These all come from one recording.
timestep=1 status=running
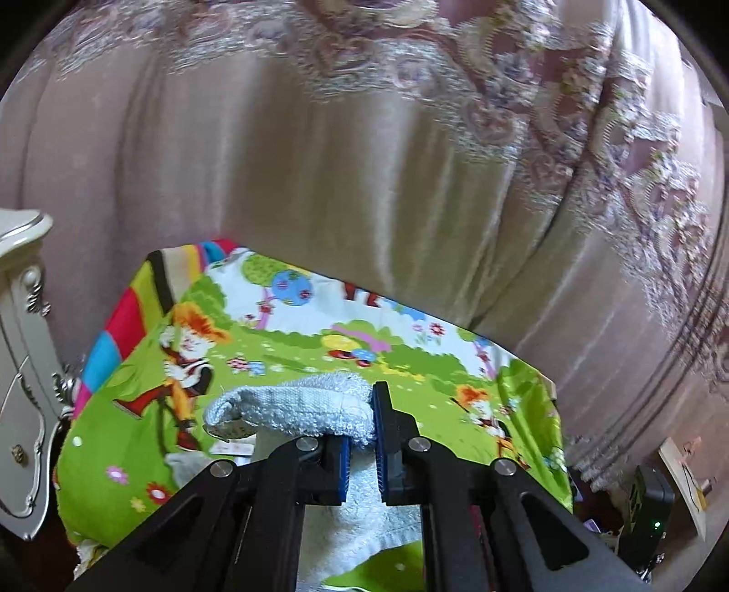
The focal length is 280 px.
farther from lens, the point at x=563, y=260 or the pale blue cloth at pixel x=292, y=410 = the point at x=563, y=260
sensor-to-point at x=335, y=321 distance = 65.8cm
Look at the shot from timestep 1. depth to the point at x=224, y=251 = 56.4cm
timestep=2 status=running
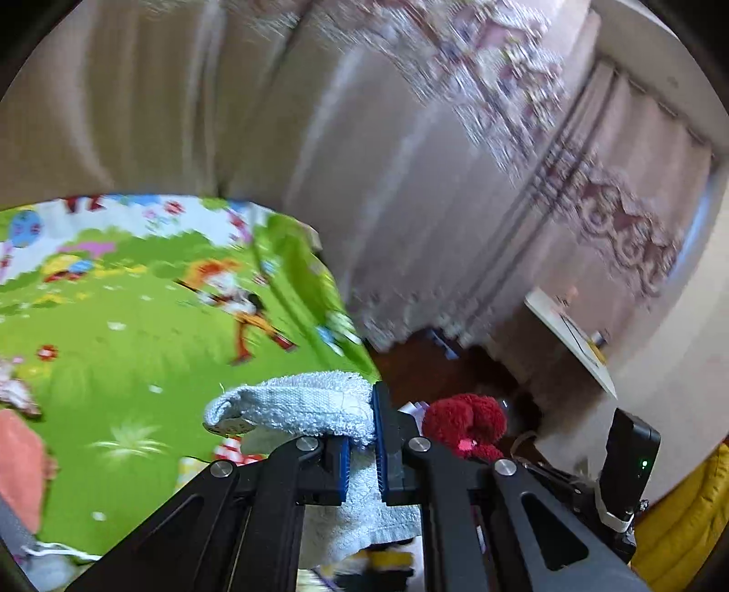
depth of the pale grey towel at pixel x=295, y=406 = 8.9cm
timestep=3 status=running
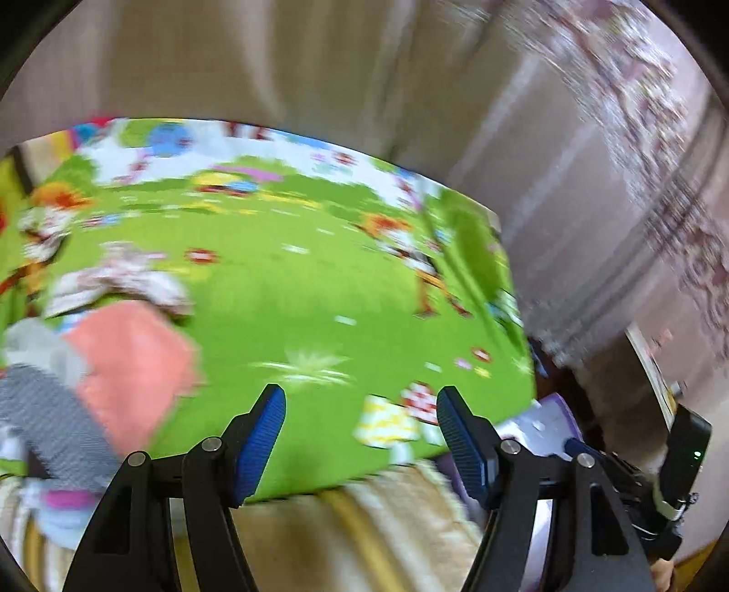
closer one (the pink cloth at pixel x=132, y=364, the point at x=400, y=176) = the pink cloth at pixel x=132, y=364
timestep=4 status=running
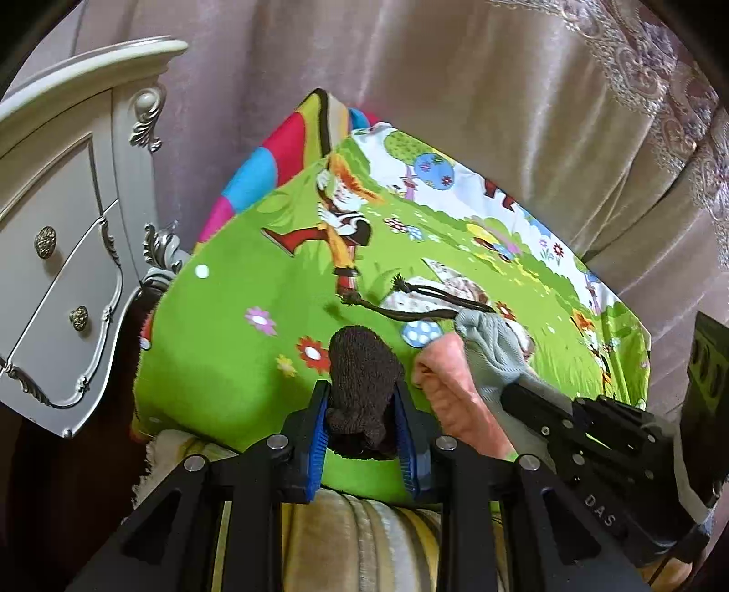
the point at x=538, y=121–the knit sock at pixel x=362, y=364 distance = 60.2cm
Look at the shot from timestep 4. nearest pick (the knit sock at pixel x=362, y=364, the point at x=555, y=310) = the knit sock at pixel x=362, y=364
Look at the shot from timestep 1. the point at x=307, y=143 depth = 44.5cm
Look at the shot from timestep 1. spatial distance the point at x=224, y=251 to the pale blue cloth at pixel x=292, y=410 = 57.4cm
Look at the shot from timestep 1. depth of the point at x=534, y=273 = 62.5cm
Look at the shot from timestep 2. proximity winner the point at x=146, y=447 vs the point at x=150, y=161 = the point at x=146, y=447
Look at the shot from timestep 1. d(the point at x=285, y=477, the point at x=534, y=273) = 75.3cm
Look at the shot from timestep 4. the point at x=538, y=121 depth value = 37.5cm
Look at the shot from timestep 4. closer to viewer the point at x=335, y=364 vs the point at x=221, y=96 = the point at x=335, y=364
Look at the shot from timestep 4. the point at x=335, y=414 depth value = 9.6cm
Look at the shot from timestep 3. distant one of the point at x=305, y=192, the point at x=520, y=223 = the point at x=520, y=223
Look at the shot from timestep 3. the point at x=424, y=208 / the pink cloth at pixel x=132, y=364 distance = 59.7cm
